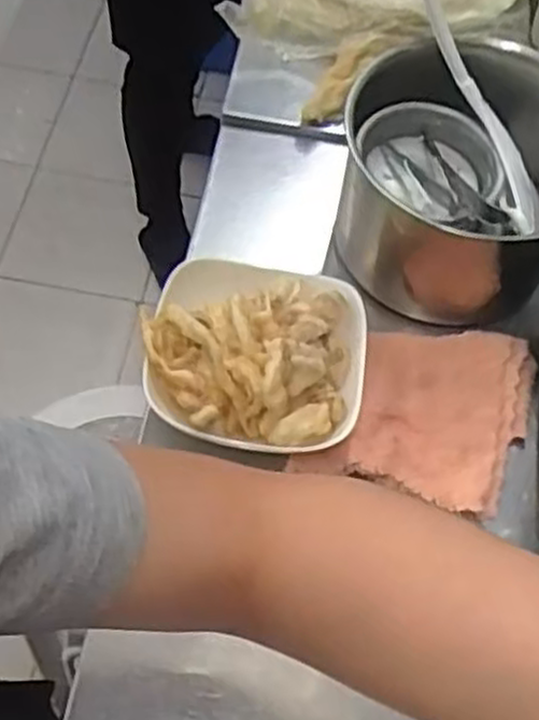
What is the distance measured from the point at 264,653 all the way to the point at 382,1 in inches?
23.56

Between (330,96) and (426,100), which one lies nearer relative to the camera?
(426,100)

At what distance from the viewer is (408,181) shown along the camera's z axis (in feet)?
2.156

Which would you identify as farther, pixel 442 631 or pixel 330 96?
pixel 330 96

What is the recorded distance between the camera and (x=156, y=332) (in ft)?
1.880

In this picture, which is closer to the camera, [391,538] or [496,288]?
[391,538]

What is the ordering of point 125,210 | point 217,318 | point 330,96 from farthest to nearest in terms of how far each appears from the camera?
point 125,210, point 330,96, point 217,318

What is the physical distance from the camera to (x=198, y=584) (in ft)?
0.975

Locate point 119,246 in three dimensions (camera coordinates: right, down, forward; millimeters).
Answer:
(-297, -223, 1670)

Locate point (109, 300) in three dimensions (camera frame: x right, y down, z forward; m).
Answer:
(-0.313, -0.115, 1.638)

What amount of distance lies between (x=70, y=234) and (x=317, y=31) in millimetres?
1002

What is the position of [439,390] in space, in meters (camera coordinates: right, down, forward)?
(0.126, 0.023, 0.630)

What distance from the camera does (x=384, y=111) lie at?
26.04 inches

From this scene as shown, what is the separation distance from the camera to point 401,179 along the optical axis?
0.657 meters

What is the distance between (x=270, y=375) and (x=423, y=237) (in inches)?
7.17

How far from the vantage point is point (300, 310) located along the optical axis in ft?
1.995

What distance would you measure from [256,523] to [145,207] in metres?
1.408

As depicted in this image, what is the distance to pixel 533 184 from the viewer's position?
68.4 centimetres

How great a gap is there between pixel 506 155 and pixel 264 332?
0.785ft

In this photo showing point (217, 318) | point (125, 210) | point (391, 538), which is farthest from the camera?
point (125, 210)

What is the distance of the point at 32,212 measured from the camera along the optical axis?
1741mm

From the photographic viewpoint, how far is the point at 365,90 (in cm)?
65.4

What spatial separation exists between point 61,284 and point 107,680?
4.072ft
